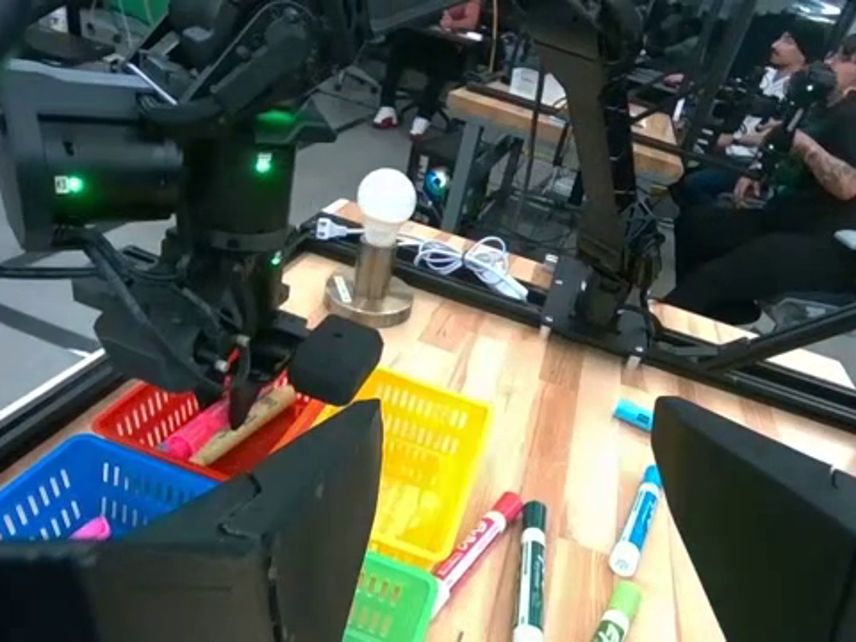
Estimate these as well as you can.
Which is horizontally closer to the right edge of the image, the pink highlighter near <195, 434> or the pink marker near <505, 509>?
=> The pink marker.
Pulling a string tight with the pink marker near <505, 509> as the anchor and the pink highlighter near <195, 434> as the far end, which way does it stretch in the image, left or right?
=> Left.
